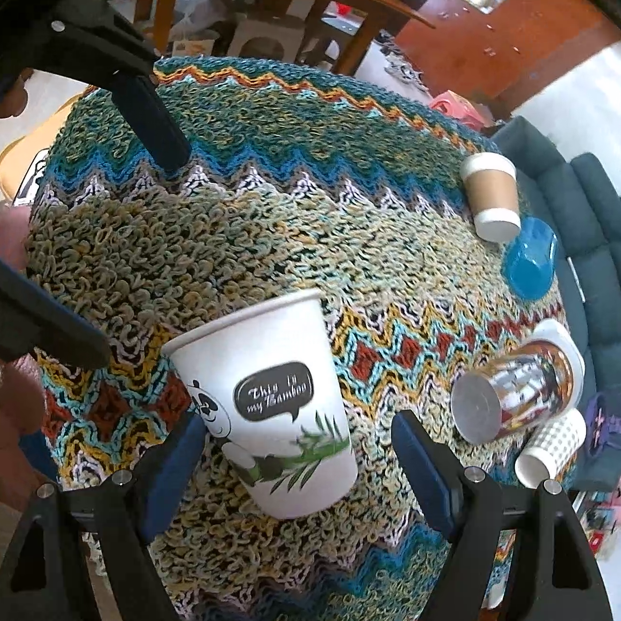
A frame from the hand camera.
Operator: Would the panda cup at (x=256, y=370) need a longer hook than the kraft-sleeved cup at (x=487, y=175) to pull it in to the camera?
Robot: No.
Operator: If I tell a helper to swap the panda cup at (x=256, y=370) with the kraft-sleeved cup at (x=487, y=175), in which direction would they carry the panda cup at (x=256, y=370) across the image, left or right?
Robot: Right.
Operator: With the camera turned upside down around its lens axis, which side of the kraft-sleeved cup at (x=487, y=175) would the panda cup at (x=256, y=370) be on, left or right?
Robot: Right.
Operator: If I tell someone to run a cable straight from the camera to one object, which needs more cable, the kraft-sleeved cup at (x=487, y=175) or the panda cup at (x=256, y=370)?
Robot: The kraft-sleeved cup.
